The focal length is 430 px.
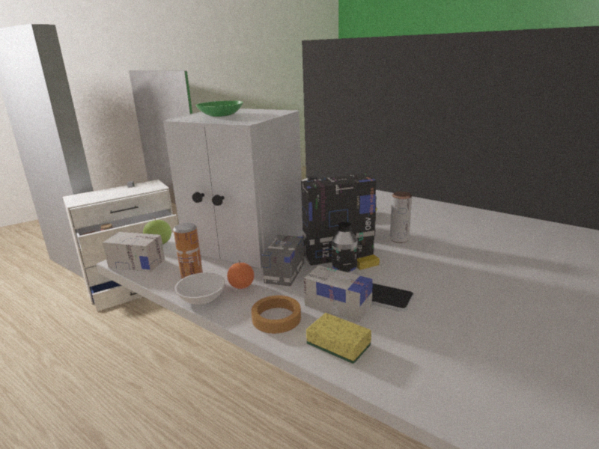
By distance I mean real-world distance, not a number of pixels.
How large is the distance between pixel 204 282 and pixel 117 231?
1.690m

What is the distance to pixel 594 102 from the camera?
1.124 meters

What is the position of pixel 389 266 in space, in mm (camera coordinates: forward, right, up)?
(1062, 222, -102)

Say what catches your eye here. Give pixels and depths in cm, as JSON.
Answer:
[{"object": "bowl", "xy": [219, 110], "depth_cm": 104.3}, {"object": "block", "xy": [368, 262], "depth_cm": 104.9}, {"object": "box", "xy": [336, 209], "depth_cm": 103.9}]

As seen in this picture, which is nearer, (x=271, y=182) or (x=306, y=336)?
(x=306, y=336)

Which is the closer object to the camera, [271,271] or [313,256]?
[271,271]

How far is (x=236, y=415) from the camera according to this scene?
1808 mm

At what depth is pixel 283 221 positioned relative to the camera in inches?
44.50

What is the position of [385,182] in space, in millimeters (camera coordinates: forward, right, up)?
(1582, 317, 155)

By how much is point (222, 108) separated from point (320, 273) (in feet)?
1.535

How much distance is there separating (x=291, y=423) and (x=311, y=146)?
1.133 meters

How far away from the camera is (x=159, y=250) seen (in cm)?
111.0

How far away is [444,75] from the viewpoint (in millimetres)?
1333

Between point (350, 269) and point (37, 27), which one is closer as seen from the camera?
point (350, 269)

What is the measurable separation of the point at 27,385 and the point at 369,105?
1990 millimetres

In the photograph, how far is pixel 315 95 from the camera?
164.8 cm

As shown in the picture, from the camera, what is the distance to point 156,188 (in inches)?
105.67

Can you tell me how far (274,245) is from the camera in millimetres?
1019
